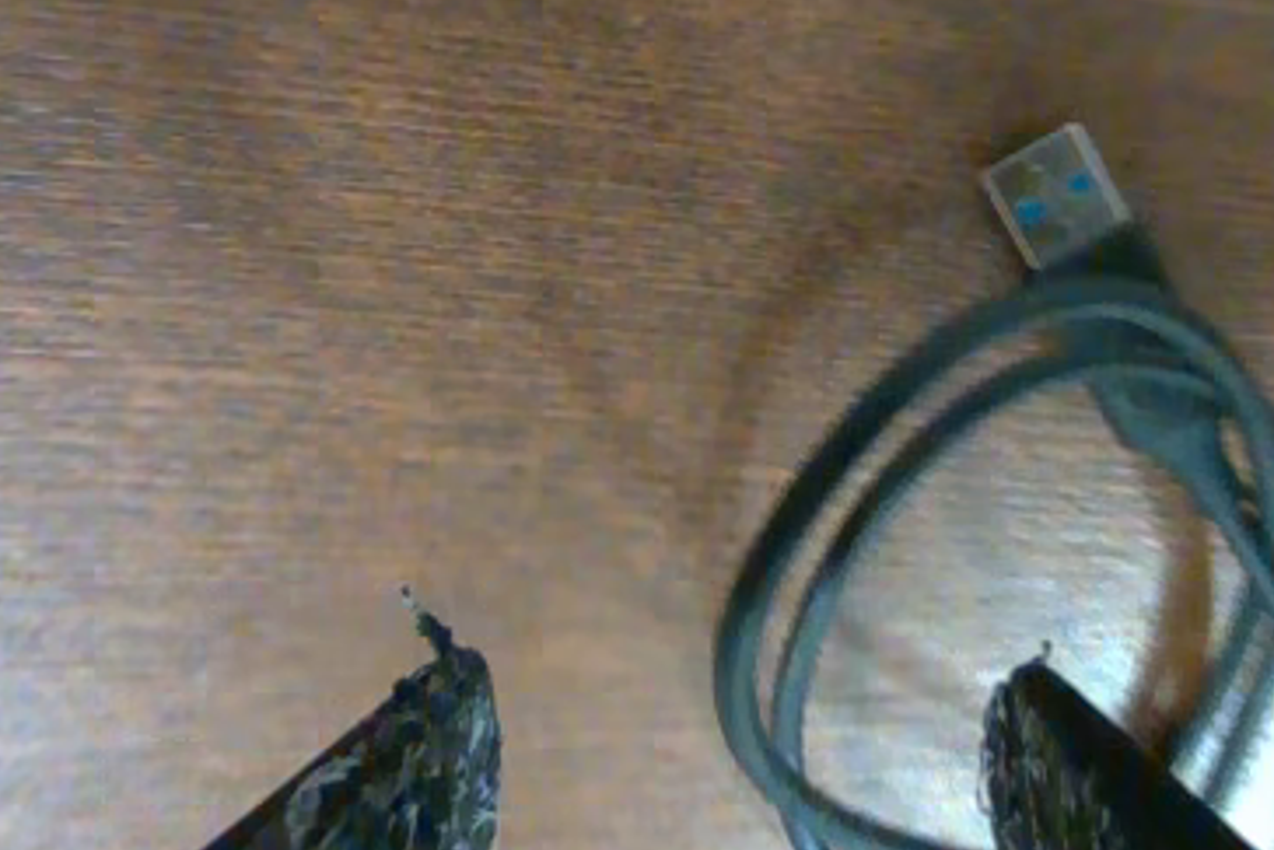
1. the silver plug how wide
Probably around 1.4 cm.
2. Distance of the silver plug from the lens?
The depth is 13.7 cm.
